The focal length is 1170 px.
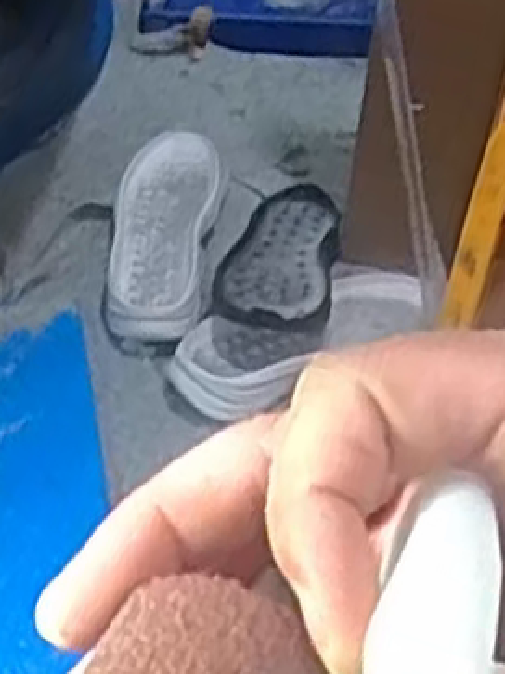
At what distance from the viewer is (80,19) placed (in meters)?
1.373

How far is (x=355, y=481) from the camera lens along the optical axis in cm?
19.1

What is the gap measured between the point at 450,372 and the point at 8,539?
75.5 cm

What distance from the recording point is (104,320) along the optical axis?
1.095m

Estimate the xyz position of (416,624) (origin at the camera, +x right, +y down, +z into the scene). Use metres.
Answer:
(0.023, 0.040, 0.175)

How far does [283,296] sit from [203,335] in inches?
3.15

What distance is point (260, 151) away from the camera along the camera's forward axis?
4.391 feet

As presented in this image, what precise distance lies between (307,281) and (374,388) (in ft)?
2.974

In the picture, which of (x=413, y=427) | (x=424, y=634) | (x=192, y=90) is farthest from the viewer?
(x=192, y=90)

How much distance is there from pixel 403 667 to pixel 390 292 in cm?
99.1

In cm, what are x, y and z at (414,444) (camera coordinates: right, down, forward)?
(2.6, 1.7, 19.5)

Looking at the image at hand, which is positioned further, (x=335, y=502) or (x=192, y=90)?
(x=192, y=90)

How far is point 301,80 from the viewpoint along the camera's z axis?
56.49 inches

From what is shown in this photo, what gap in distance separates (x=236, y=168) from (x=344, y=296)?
23.7 cm

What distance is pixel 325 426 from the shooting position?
0.191 m

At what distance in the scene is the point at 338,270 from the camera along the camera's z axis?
1.177 metres

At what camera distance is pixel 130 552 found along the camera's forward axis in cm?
20.6

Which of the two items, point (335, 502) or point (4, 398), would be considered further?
point (4, 398)

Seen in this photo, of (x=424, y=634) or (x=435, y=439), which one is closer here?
(x=424, y=634)

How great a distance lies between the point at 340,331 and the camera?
3.691ft

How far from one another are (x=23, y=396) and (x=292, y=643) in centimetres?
83.9

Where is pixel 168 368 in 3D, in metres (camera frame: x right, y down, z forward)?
(-0.076, 0.028, 1.059)

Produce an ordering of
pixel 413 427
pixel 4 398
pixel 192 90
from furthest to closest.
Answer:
pixel 192 90 → pixel 4 398 → pixel 413 427
